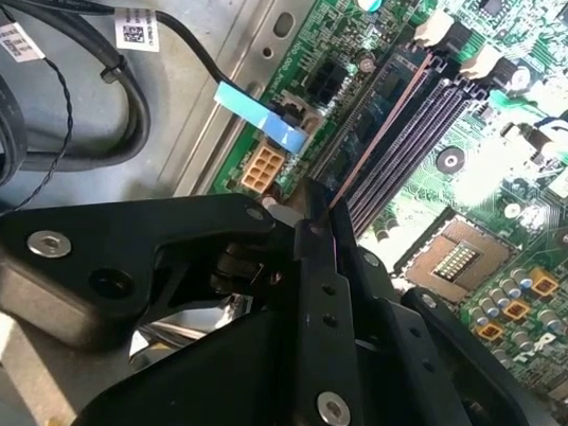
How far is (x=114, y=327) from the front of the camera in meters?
0.07

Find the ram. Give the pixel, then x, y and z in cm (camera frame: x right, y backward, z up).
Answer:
[379,126], at (3.7, -15.9, 3.3)

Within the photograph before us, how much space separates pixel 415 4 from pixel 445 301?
0.14 meters

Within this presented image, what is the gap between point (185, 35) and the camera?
149 millimetres

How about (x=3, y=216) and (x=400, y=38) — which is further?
(x=400, y=38)

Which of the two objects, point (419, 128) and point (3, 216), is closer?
point (3, 216)

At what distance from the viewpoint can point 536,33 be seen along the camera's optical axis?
14.6 centimetres

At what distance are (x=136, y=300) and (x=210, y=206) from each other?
40mm

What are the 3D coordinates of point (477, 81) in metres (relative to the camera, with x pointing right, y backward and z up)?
(0.066, -0.140, 0.045)

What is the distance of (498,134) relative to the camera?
16.5cm

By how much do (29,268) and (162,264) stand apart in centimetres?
2.8

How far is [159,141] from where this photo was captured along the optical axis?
0.18 m

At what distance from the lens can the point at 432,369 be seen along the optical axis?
7.8cm

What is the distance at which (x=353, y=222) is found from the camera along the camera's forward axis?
181 millimetres

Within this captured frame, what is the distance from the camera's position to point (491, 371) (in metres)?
0.09

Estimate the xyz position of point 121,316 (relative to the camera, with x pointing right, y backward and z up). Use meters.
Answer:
(-0.025, -0.066, -0.016)

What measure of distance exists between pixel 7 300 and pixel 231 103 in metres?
0.10

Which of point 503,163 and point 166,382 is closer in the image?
point 166,382
